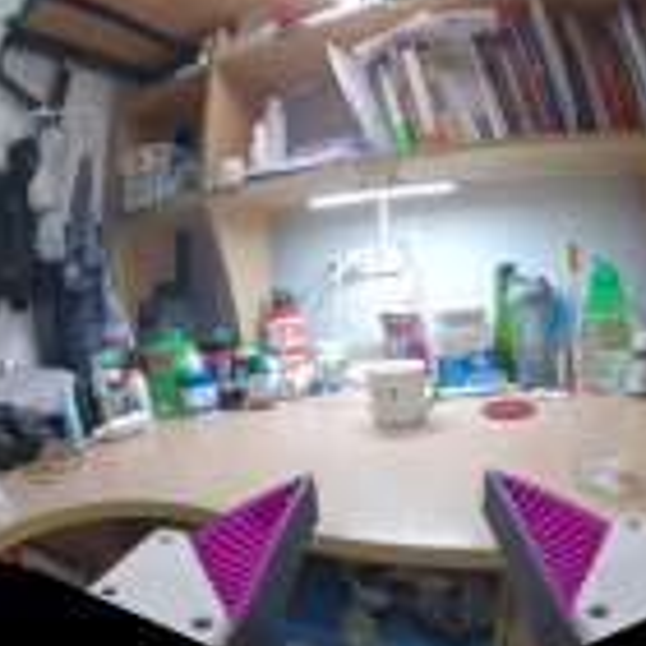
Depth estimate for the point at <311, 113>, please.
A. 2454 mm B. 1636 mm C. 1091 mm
C. 1091 mm

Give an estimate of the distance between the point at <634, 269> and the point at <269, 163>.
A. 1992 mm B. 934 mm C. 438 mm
B. 934 mm

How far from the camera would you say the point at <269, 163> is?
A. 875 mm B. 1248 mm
A. 875 mm

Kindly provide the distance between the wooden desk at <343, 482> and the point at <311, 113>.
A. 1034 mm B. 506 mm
A. 1034 mm

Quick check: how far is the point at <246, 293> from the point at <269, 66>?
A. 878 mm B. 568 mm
B. 568 mm

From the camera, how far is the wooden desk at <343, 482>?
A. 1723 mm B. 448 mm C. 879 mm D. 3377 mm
B. 448 mm

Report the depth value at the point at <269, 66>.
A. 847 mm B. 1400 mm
A. 847 mm

